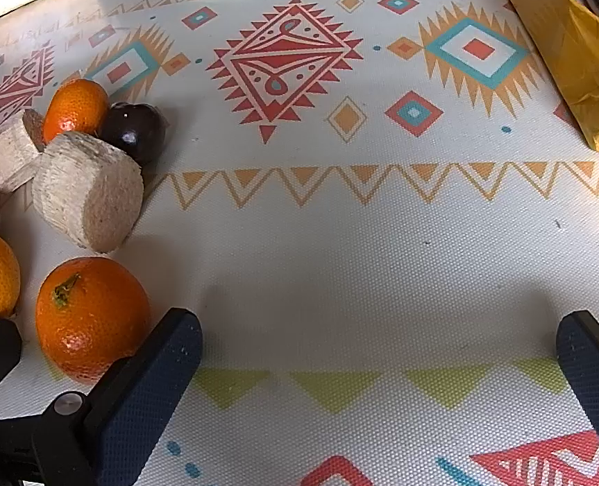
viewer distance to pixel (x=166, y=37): 21 centimeters.
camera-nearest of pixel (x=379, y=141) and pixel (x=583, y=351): Pixel (x=583, y=351).
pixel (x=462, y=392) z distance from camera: 10 centimeters.
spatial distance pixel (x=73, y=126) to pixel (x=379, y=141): 12 centimeters.
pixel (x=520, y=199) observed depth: 13 centimeters.
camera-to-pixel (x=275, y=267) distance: 13 centimeters.
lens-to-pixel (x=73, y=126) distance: 15 centimeters.
